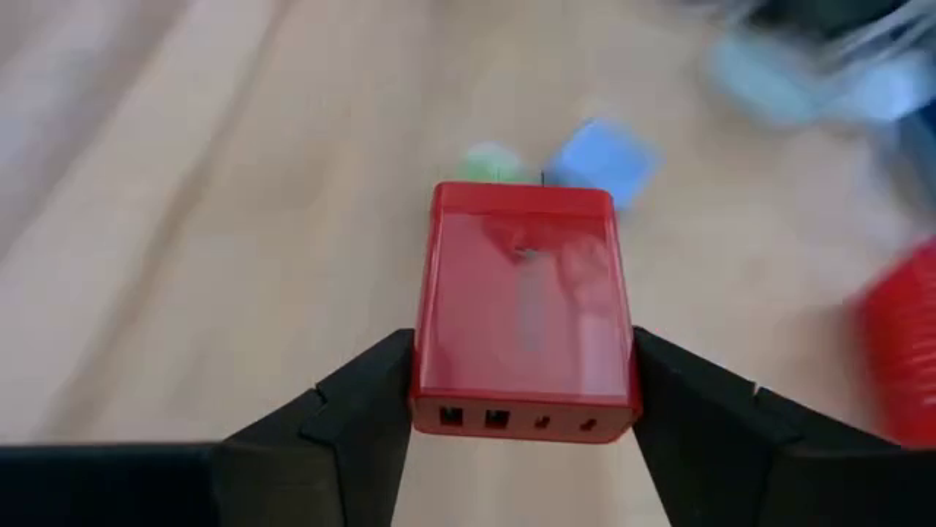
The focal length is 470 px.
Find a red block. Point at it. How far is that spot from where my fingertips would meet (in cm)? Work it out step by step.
Where the fingertips would meet: at (516, 344), depth ≈ 10.9 cm
Red block: at (522, 311), depth ≈ 9.2 cm
Ahead = object depth - fingertip depth = 9.2 - 10.9 = -1.7 cm
Right of the fingertips ≈ 0.0 cm
Down from the fingertips ≈ -0.9 cm
Straight-line distance = √(ahead² + right² + down²) = √((-1.7)² + 0.0² + (-0.9)²) = 1.9 cm
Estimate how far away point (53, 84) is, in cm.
20.2
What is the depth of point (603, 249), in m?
0.101
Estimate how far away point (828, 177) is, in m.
0.342
